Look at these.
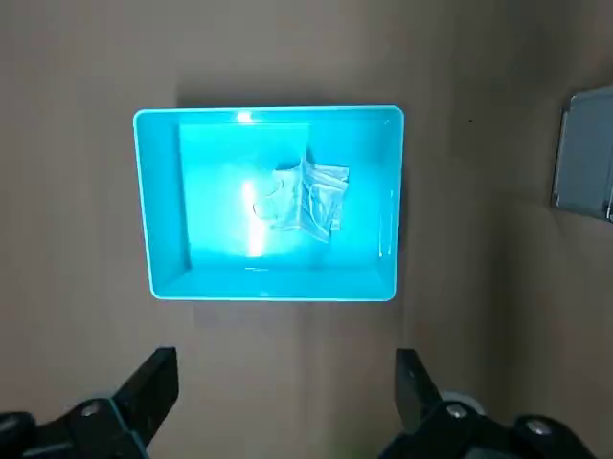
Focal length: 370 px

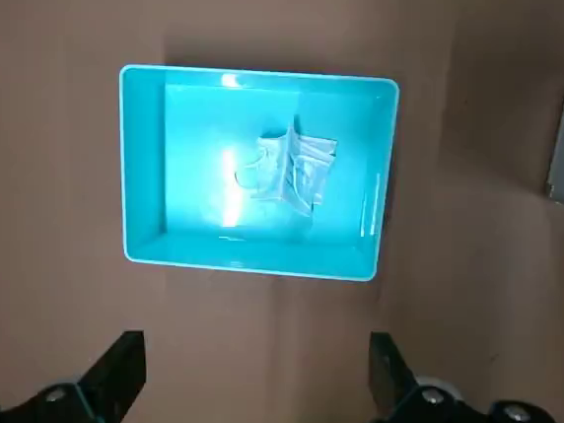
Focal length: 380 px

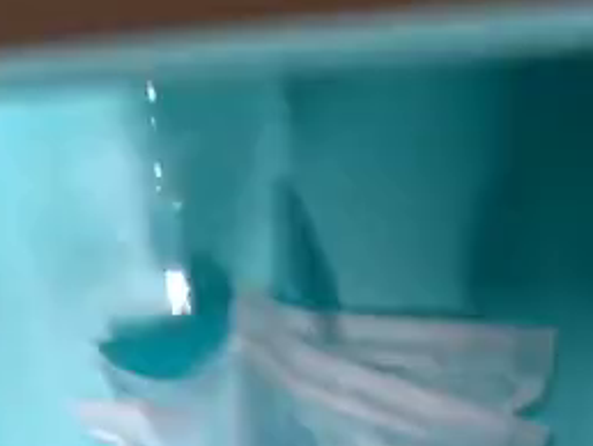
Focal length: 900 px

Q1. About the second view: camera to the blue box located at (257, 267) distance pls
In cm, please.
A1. 48.6 centimeters or so.

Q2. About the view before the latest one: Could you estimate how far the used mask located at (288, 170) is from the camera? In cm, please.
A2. Estimated at 53.2 centimeters.

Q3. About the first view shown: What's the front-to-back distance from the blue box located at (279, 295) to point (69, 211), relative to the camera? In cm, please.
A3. The gap is 8.6 centimeters.

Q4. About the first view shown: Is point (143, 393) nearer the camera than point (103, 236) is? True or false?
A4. True

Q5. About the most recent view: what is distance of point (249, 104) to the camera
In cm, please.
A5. About 19.5 centimeters.

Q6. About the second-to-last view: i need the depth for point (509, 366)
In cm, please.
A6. I'd say 59.6 centimeters.

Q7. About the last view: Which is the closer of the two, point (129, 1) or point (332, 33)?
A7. That would be point (332, 33).

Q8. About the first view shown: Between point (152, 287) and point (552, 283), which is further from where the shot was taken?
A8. Farther: point (552, 283)

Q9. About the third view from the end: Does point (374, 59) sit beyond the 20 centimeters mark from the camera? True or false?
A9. True

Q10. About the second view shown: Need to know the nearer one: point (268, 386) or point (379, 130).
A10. I'd say point (379, 130).

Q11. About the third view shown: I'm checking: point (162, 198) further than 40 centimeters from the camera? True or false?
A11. False

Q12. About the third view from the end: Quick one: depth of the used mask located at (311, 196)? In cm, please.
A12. 53.6 centimeters or so.

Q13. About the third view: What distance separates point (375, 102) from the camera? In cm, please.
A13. Estimated at 19.2 centimeters.

